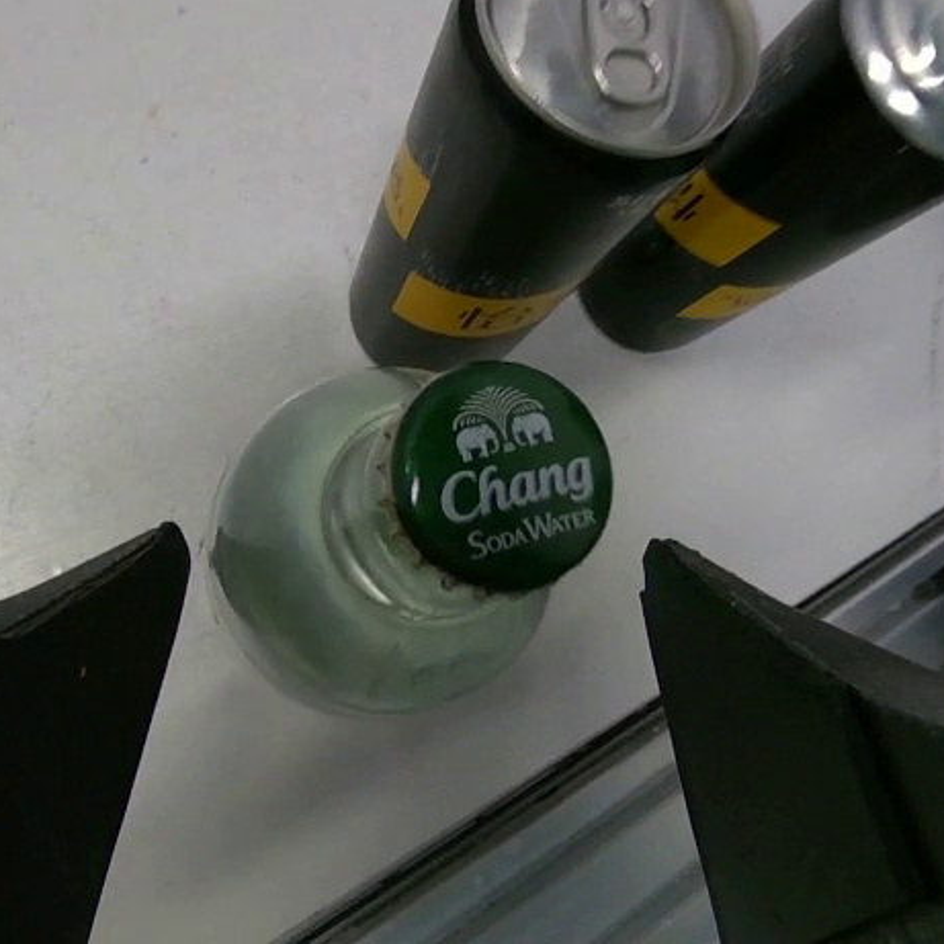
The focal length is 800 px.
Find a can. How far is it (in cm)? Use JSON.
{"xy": [584, 82], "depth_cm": 13.7}
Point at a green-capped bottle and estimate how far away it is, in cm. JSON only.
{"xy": [402, 515], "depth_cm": 8.6}
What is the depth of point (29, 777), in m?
0.095
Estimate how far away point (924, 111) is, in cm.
16.0
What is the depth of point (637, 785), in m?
0.259
